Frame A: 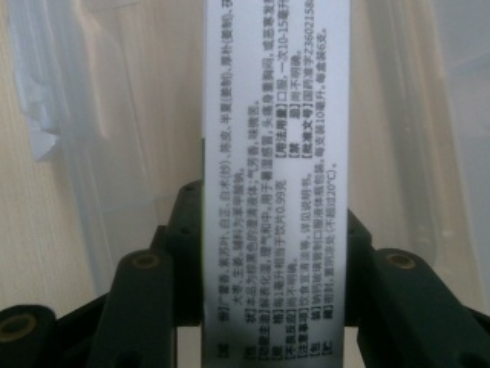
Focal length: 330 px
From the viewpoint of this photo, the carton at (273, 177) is 2.8 in away.
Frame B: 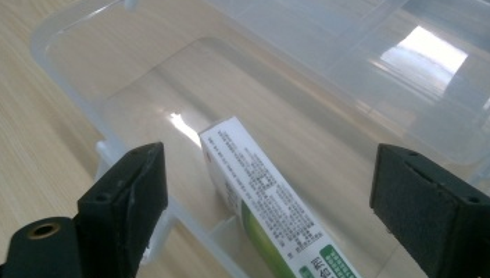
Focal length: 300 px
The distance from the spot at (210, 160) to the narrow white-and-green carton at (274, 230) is 2.5 in.
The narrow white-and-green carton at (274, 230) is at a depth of 6.2 in.
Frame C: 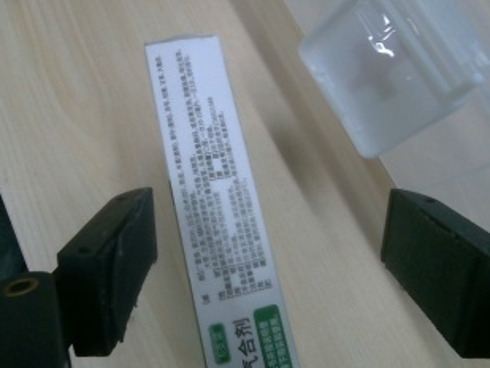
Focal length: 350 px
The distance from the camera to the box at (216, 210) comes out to 4.4 in.
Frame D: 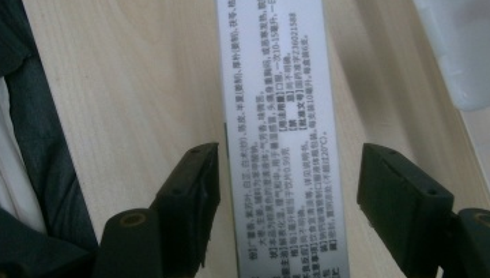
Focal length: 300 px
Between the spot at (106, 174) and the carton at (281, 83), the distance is 5.2 in.
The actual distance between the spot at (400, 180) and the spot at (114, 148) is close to 5.7 in.
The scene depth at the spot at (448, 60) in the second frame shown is 13.7 in.
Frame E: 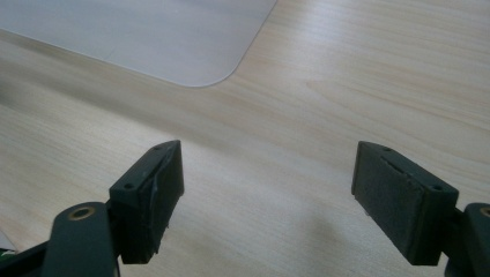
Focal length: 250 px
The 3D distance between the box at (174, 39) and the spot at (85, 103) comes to 3.1 in.
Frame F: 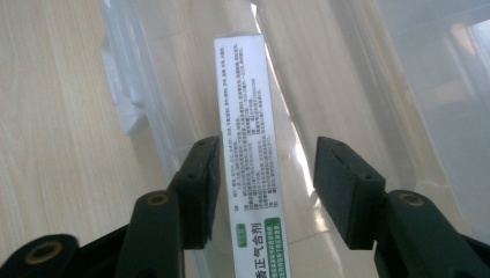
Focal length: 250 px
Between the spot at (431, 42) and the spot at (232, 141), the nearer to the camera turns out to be the spot at (232, 141).
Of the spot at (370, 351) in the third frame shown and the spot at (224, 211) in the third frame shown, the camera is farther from the spot at (370, 351) in the third frame shown.
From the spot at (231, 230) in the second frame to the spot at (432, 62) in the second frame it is 11.6 in.
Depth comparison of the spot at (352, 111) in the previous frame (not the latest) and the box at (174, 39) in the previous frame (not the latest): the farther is the box at (174, 39) in the previous frame (not the latest).
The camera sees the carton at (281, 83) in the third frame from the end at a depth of 2.9 in.
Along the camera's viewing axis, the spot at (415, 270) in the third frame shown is 3.5 in out.
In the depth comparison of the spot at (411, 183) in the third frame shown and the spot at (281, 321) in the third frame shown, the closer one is the spot at (281, 321) in the third frame shown.
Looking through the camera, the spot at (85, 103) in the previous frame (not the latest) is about 6.5 in away.
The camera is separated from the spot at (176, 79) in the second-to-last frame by 6.8 in.
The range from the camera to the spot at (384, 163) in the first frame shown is 8.7 in.
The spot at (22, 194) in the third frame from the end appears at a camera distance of 9.6 in.
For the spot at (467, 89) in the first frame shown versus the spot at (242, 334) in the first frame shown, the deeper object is the spot at (467, 89) in the first frame shown.
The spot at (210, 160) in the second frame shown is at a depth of 7.7 in.
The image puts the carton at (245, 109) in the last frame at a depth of 5.0 in.
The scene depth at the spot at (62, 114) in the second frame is 12.5 in.
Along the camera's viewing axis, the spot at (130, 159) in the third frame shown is 8.1 in out.
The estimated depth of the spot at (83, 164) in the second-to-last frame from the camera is 5.6 in.
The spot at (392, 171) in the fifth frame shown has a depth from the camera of 3.0 in.
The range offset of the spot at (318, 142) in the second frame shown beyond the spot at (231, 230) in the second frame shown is 1.7 in.
